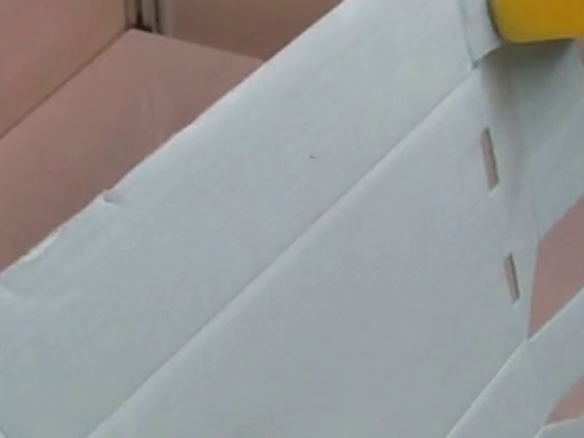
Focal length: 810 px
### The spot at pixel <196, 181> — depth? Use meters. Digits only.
0.152

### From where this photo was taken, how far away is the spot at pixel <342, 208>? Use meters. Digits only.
0.182

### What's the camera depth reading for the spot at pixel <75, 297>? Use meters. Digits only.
0.137

